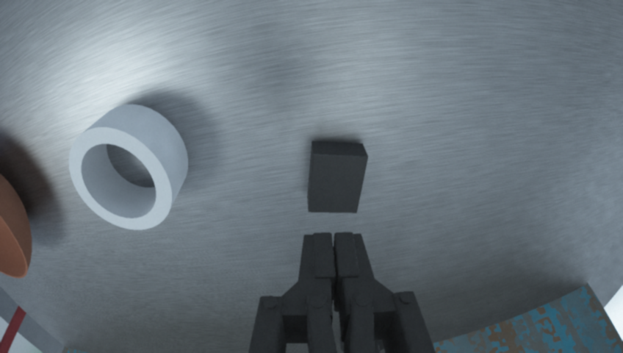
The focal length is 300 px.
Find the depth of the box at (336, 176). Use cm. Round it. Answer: 25 cm
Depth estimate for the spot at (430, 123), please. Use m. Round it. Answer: 0.25 m
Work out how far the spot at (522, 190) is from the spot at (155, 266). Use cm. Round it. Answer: 48 cm
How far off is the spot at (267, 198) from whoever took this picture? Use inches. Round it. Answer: 11 in
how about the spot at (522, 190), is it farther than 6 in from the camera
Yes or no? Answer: yes
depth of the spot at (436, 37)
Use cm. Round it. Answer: 21 cm
